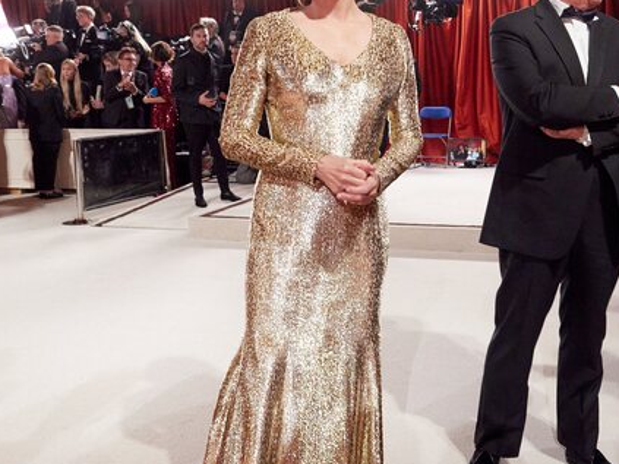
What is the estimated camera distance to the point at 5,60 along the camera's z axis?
8.76 meters

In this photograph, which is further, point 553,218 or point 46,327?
point 46,327

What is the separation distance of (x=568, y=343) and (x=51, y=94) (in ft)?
25.0

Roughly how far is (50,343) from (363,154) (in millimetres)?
2605

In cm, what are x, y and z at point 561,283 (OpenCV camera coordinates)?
(83, 17, 220)

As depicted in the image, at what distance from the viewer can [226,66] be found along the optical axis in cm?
772

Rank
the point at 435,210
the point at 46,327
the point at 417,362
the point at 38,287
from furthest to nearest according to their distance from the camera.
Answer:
the point at 435,210
the point at 38,287
the point at 46,327
the point at 417,362

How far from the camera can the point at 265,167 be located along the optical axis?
1.73m

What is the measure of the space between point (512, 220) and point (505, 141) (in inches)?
11.3

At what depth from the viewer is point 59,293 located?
184 inches

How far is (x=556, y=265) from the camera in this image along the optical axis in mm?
2087

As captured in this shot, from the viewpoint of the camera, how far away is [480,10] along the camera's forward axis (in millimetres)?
10208

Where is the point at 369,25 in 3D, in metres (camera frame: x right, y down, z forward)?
(0.16, -0.55, 1.78)

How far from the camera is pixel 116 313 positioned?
4180 millimetres

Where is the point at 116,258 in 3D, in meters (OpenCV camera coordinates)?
(-1.49, 0.19, 5.50)

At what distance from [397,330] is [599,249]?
1785 mm

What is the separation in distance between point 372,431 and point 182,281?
302cm

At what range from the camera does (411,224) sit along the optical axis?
544 centimetres

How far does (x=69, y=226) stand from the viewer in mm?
6833

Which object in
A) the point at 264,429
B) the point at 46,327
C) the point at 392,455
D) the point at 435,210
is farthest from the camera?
the point at 435,210

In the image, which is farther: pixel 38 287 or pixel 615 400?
pixel 38 287

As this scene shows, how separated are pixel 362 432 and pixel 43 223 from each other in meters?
5.91

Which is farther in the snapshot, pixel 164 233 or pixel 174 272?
pixel 164 233
